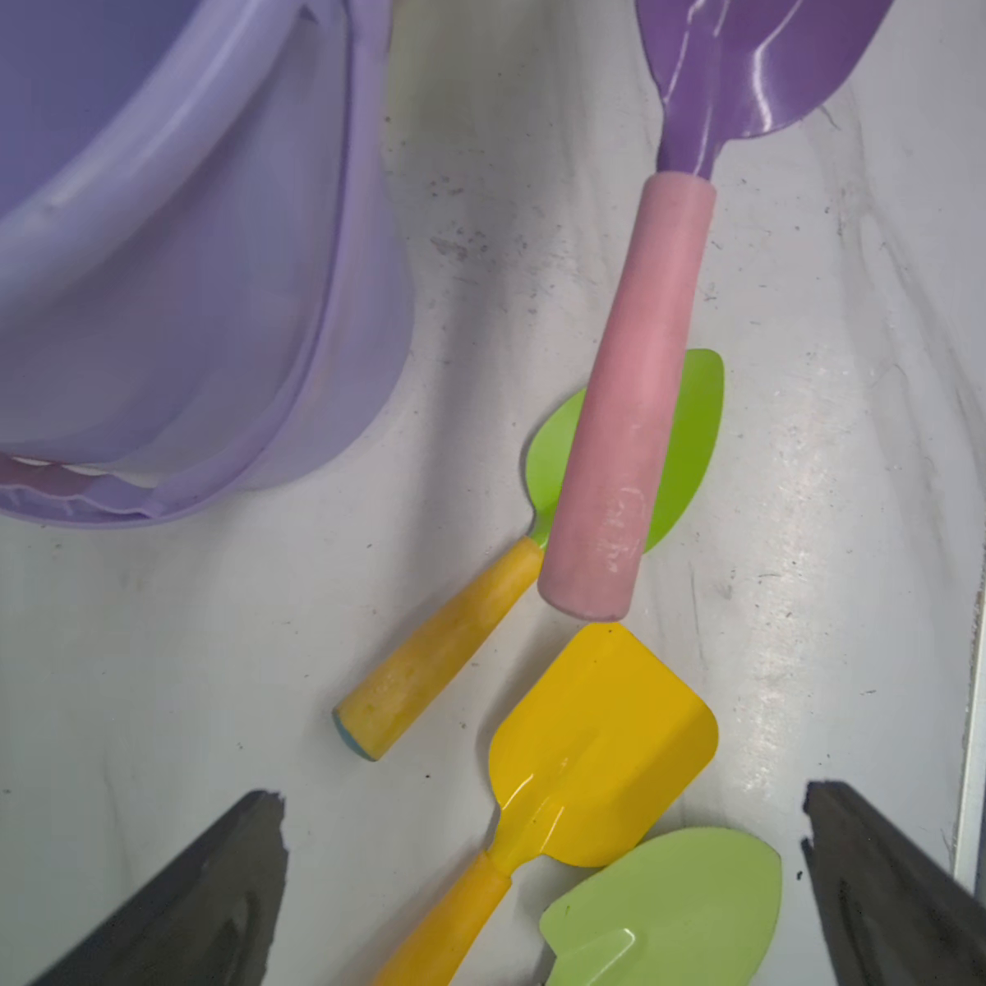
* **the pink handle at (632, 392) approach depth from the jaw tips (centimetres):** 7
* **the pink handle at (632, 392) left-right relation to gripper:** right
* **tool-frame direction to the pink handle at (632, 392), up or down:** up
